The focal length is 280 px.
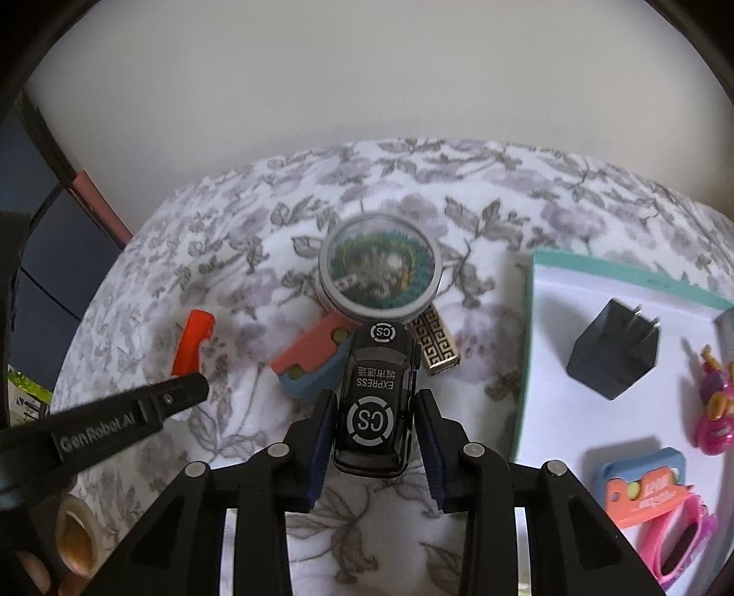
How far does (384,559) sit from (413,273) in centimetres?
16.6

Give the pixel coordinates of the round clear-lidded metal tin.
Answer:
[379, 268]

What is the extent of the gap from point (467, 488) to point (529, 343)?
0.323 ft

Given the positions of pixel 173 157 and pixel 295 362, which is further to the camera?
pixel 173 157

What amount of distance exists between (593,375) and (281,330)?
0.716 feet

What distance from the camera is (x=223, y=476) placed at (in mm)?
65

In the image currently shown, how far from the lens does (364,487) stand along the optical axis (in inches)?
5.68

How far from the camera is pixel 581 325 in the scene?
153mm

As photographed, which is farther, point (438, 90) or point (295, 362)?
point (438, 90)

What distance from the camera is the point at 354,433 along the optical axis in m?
0.099

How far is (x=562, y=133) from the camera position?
24.2cm

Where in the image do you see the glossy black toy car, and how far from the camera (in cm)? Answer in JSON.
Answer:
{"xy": [372, 403], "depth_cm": 10.4}

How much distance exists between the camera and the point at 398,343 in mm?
125

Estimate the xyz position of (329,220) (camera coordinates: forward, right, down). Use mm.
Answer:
(268, -43, -103)

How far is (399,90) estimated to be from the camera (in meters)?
0.285

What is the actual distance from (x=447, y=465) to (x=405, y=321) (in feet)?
0.296

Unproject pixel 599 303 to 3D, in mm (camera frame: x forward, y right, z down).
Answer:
(155, 164, -14)

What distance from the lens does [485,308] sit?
0.597 feet

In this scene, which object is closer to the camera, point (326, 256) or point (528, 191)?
point (326, 256)
